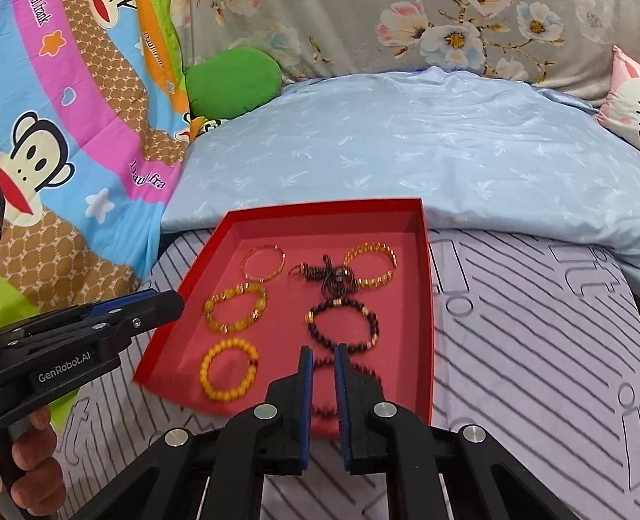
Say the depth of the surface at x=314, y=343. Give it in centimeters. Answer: ~24.9 cm
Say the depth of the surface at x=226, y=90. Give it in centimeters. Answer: ~78.1 cm
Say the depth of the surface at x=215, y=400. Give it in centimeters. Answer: ~22.1 cm
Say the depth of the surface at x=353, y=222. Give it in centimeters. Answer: ~33.3 cm
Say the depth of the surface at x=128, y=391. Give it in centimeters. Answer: ~24.3 cm
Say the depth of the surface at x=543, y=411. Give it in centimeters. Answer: ~14.9 cm
